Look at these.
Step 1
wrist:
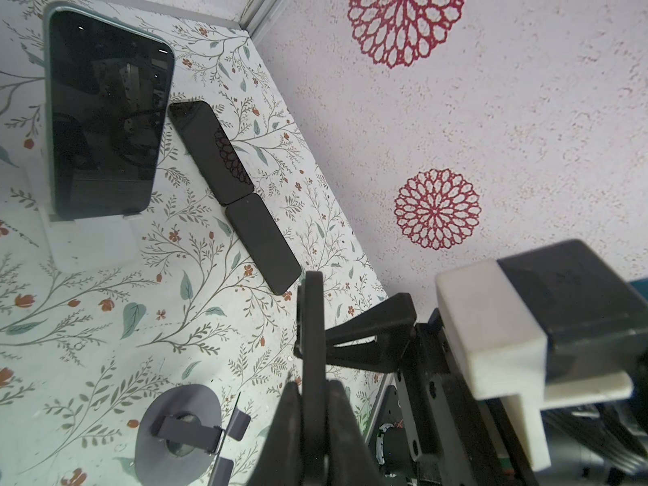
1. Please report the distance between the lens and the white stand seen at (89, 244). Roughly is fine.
About 253 millimetres.
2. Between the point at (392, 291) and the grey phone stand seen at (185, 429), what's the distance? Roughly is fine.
About 577 millimetres.
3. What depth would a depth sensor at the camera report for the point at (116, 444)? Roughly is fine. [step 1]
About 234 millimetres.
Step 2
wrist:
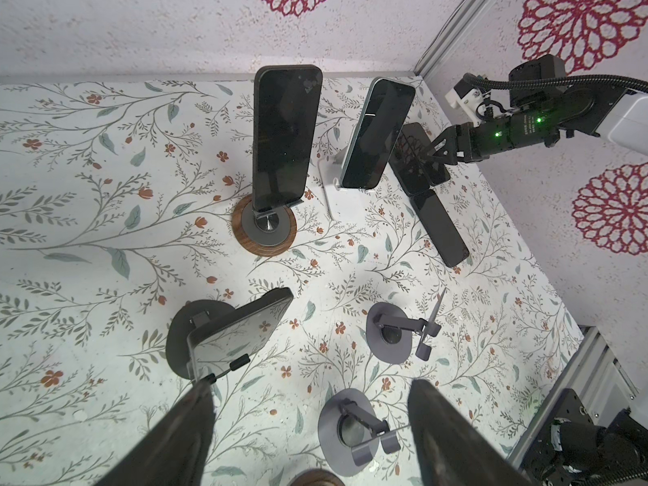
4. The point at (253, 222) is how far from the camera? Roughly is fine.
About 375 millimetres.
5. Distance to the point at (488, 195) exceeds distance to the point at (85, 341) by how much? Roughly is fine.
About 402 millimetres.
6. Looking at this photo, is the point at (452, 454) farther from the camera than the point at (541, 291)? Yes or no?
No.
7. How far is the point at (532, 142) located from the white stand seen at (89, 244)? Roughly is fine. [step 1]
About 641 millimetres.
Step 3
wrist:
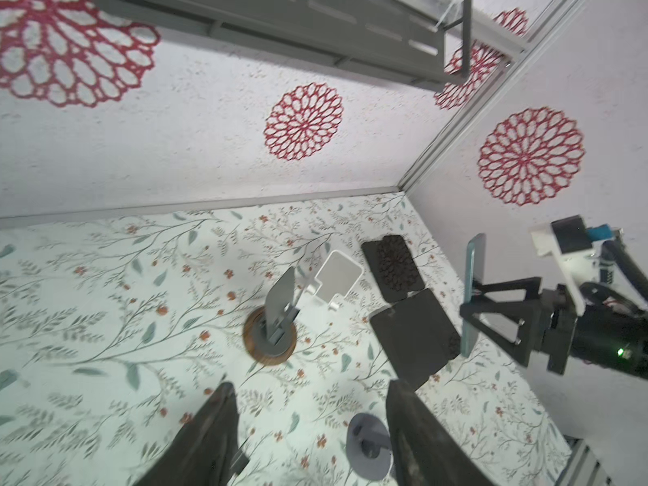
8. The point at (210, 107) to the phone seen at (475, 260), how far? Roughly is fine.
About 440 millimetres.
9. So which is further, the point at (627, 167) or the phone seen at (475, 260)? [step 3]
The point at (627, 167).
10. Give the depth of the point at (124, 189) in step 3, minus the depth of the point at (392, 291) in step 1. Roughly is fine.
-270 millimetres.
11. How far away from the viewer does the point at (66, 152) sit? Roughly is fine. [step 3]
About 374 millimetres.
